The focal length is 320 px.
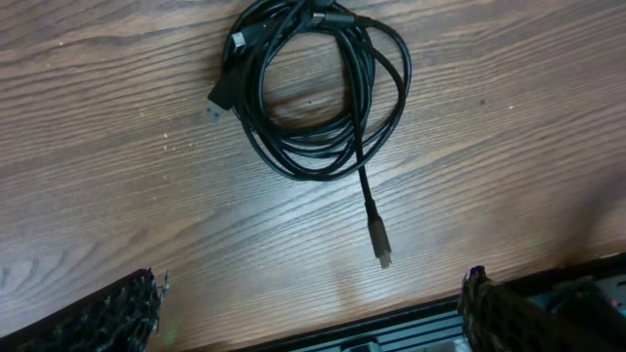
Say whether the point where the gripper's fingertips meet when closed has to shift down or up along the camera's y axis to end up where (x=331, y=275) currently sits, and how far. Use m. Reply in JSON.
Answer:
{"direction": "down", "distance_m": 0.074}

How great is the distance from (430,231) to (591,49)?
0.202m

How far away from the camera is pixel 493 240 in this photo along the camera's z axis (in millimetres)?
345

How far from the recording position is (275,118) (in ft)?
0.835

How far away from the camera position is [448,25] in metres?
0.232

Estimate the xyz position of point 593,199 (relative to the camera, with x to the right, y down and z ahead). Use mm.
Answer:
(292, 25, 328)

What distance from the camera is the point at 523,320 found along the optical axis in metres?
0.071

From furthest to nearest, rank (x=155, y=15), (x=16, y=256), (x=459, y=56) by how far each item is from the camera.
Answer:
(x=16, y=256) > (x=459, y=56) > (x=155, y=15)

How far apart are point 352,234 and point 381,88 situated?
0.147 m

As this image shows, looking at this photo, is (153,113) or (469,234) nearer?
(153,113)

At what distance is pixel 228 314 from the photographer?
1.196 ft

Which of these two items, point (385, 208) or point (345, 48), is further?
point (385, 208)

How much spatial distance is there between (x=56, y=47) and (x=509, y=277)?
19.17 inches

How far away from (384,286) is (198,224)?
21.8cm

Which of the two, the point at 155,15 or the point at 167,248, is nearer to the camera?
the point at 155,15

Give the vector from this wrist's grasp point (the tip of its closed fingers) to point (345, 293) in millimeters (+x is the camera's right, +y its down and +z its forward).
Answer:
(37, 101, 269)

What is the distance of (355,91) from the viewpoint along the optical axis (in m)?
0.242

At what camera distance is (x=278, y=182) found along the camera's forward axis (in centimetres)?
28.4

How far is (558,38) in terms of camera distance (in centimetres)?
24.3

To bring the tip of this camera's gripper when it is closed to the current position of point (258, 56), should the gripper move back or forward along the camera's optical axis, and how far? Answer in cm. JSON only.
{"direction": "forward", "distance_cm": 11.5}

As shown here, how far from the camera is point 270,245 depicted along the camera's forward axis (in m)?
0.319

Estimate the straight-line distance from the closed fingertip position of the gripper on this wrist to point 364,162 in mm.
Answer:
167

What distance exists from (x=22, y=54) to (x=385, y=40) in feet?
0.829

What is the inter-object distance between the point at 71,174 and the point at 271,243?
0.182m

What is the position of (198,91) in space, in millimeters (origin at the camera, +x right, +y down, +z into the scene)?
(-87, -64, 238)

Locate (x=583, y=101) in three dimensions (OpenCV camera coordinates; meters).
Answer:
(0.232, -0.065, 0.271)

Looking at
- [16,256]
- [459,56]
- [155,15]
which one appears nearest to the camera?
[155,15]
